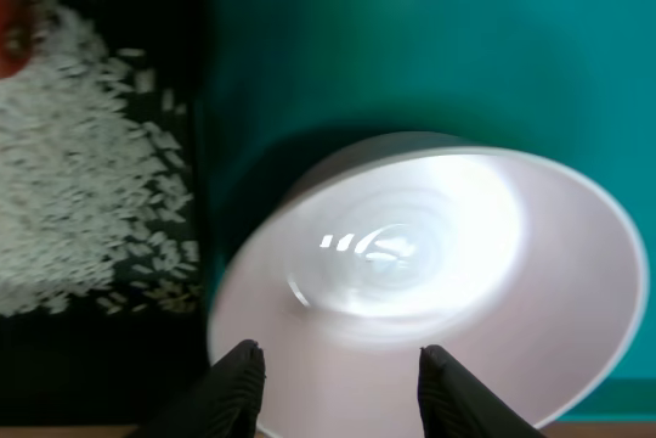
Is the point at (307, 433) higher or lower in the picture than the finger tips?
lower
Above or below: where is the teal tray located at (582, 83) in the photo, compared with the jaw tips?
above
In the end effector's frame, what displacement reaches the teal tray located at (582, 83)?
right by 7.5 centimeters; up by 5.7 centimeters; forward by 5.8 centimeters
